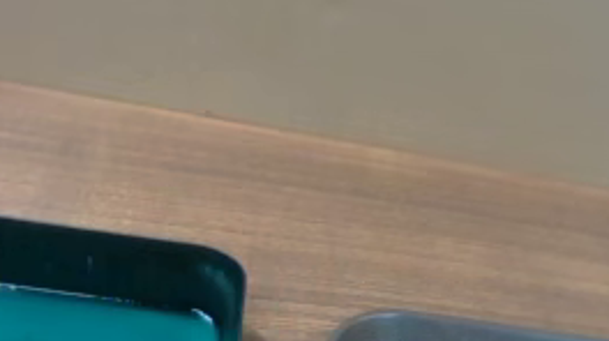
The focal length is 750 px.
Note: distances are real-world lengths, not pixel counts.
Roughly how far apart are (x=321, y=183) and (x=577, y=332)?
0.208 metres

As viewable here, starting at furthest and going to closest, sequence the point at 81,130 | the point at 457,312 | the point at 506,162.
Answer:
the point at 506,162
the point at 81,130
the point at 457,312

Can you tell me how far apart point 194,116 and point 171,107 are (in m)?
0.019

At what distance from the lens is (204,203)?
0.491 meters

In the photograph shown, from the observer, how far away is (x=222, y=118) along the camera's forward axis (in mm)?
614

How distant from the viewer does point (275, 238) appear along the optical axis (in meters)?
0.472

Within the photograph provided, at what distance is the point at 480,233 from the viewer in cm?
52.6

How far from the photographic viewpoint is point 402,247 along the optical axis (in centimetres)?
48.9

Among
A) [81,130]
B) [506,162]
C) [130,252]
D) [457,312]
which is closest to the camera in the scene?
[130,252]

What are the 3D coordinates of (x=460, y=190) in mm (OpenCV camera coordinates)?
(124, 16, 585)

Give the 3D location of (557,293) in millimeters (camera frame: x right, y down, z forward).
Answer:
(165, 80, 473)

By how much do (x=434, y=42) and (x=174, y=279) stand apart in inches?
12.13

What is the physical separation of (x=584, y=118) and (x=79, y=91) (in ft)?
1.340

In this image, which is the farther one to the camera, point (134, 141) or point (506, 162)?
point (506, 162)

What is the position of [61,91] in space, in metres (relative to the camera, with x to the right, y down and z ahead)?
(-0.188, -0.060, 0.602)

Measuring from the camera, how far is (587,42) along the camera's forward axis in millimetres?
584

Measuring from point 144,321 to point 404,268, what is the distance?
17.2 cm

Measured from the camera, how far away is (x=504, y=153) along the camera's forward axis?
24.78 inches

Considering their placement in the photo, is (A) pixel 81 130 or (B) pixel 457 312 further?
(A) pixel 81 130

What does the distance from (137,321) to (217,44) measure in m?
0.275

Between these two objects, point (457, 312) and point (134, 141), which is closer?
point (457, 312)

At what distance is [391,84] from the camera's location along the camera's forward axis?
23.62 inches

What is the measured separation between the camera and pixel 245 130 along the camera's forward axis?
23.86 inches
